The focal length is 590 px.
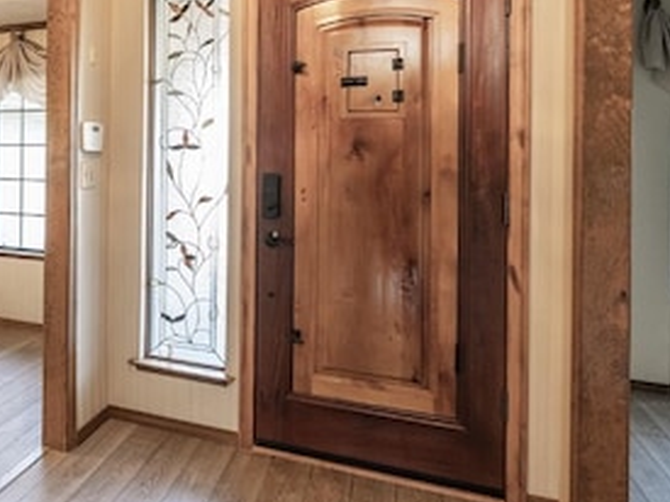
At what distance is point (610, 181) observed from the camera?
7.29 ft

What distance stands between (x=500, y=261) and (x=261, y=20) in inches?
54.6

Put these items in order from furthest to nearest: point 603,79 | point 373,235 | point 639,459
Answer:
point 639,459 → point 373,235 → point 603,79

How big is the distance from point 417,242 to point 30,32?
340 cm

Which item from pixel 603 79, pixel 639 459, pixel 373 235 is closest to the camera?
pixel 603 79

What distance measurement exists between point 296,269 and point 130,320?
2.88 feet

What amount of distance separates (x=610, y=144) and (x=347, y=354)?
4.13 feet

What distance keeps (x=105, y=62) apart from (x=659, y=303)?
383 cm

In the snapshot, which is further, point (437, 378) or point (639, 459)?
point (639, 459)

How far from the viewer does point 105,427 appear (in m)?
2.82

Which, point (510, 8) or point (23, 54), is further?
point (23, 54)

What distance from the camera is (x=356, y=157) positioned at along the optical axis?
8.35ft

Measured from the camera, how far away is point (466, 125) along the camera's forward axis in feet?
8.07

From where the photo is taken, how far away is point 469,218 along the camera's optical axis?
252 centimetres

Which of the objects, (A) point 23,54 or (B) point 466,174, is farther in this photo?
(A) point 23,54

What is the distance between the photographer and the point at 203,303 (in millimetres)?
2800

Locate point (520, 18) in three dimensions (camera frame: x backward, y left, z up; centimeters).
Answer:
(-235, -66, 89)

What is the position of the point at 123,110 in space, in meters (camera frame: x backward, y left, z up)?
(-2.65, 1.03, 0.68)

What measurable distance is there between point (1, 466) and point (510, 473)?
6.71 ft

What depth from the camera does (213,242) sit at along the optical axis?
8.98 feet

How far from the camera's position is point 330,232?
2617 millimetres

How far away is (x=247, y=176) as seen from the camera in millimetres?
2599

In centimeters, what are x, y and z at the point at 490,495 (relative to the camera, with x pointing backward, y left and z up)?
(-266, -53, -90)
